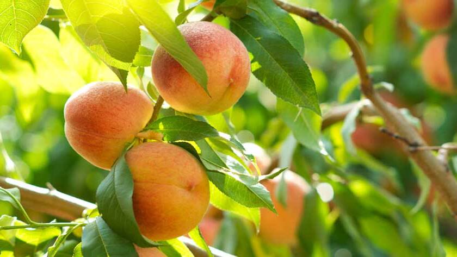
Would you mind estimating how wide the green leaf at (277, 63) is?
37mm.
Give the 3D distance separating the thin twig at (400, 138) and the green leaf at (277, 63).
269mm.
Which one is deeper in the image, the ripe peach at (215, 64) or the thin twig at (400, 138)?
The thin twig.
Hey, how wide's the ripe peach at (215, 64)?
72mm.
